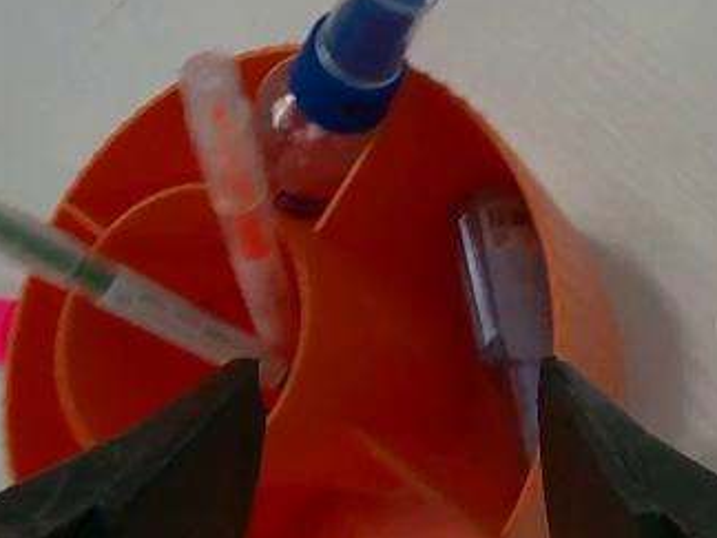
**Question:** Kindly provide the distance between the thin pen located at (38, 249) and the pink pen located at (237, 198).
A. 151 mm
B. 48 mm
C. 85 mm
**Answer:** B

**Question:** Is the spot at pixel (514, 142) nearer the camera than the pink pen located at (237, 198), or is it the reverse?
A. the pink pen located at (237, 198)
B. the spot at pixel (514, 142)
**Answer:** A

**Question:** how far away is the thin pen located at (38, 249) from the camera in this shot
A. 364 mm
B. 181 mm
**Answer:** B

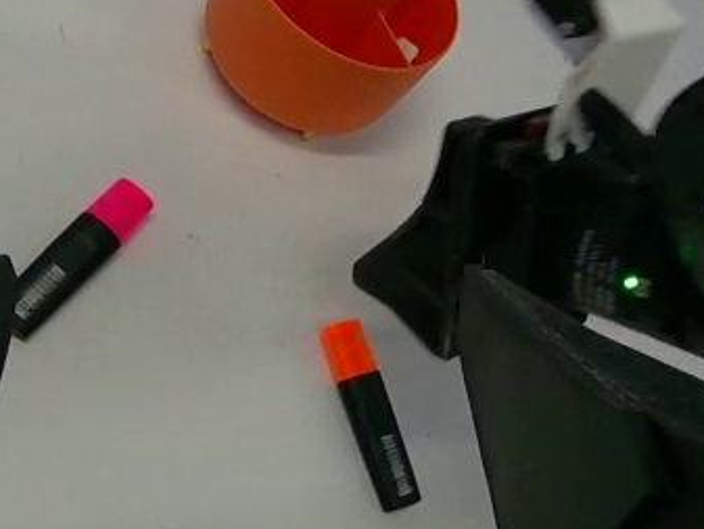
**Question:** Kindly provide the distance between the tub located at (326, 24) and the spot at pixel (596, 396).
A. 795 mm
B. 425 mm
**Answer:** B

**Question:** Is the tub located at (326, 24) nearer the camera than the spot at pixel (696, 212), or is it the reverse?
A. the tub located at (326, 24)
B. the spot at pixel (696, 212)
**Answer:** B

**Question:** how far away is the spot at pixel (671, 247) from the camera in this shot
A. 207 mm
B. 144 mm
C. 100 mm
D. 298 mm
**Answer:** D

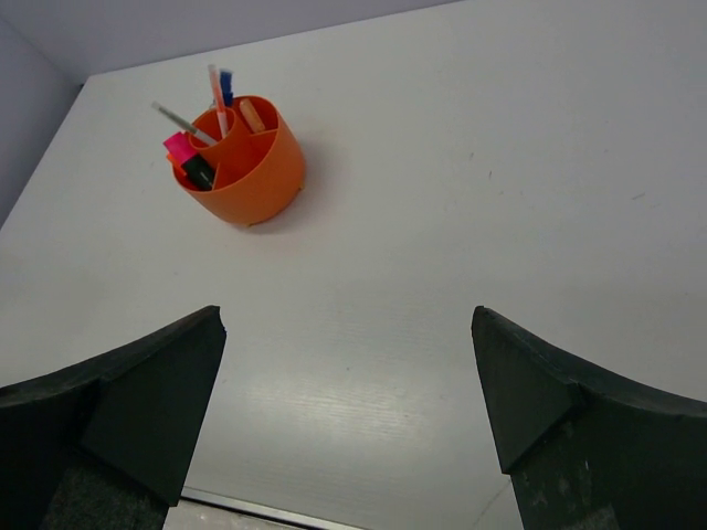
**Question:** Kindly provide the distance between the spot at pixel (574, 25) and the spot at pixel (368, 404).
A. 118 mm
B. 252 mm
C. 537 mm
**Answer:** C

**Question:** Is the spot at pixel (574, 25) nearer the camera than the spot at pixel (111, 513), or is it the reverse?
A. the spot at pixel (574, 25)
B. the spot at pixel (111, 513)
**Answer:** B

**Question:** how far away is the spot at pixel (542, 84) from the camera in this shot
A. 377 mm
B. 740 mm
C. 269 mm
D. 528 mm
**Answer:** D

